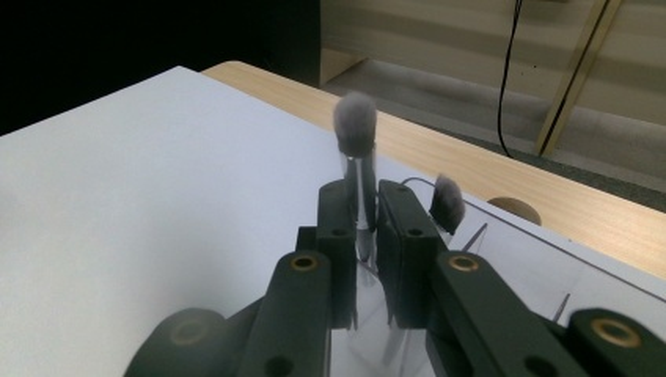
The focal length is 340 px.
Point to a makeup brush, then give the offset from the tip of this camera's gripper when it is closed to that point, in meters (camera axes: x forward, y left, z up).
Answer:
[357, 134], offset (-0.036, 0.003, 0.018)

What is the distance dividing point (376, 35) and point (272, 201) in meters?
1.40

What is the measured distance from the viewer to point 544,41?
1.14 m

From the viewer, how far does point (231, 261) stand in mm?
268

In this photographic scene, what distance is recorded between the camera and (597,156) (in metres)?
1.34

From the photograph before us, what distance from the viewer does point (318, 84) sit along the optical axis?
142.0cm

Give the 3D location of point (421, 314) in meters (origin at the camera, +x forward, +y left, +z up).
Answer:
(0.081, -0.021, -0.030)

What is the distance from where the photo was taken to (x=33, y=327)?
9.28 inches

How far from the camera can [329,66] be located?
1.89 metres

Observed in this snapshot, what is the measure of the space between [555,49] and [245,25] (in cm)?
101.6

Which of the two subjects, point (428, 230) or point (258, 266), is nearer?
point (428, 230)

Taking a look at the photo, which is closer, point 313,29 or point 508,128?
point 313,29

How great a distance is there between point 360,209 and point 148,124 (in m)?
0.43

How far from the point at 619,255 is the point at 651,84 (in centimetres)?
112.1

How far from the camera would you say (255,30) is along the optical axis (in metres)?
1.08

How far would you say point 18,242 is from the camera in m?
0.30

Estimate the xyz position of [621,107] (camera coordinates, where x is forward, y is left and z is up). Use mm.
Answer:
(1114, -951, 263)

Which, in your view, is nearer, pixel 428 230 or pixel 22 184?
pixel 428 230
